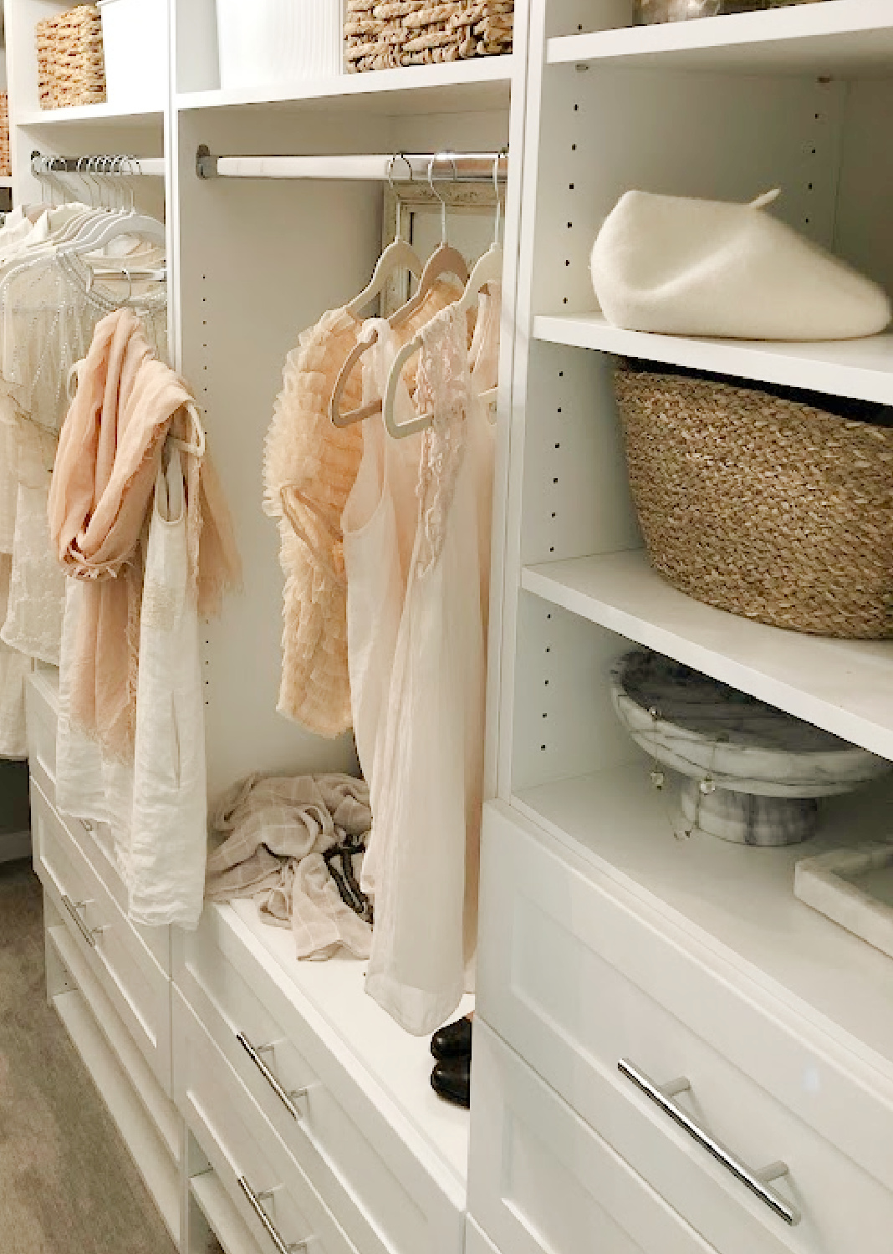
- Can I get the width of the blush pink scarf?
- 0.27 meters
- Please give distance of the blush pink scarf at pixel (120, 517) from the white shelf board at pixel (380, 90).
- 0.82 meters
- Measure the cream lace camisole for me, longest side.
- 0.49 meters
